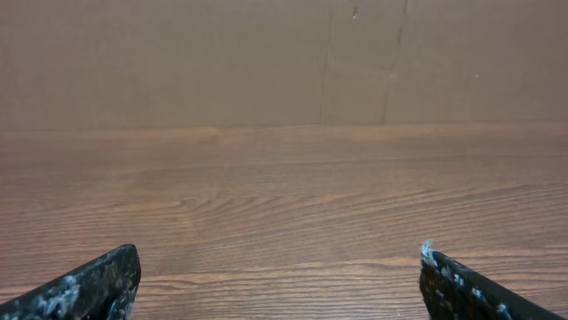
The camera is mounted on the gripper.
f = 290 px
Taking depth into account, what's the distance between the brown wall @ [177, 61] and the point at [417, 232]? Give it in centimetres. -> Around 49.9 cm.
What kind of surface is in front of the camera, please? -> A brown wood-grain surface
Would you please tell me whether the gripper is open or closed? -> The gripper is open, with a wide gap between its two fingers.
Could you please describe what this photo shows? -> The photo shows a bare brown wood-grain surface meeting a plain grey-brown panel or wall with a few faint marks on it. Two dark, speckled gripper fingers reach in from the lower left and lower right corners. No objects are resting on the surface.
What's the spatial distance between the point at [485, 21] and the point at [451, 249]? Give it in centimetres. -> 50.2 cm or so.
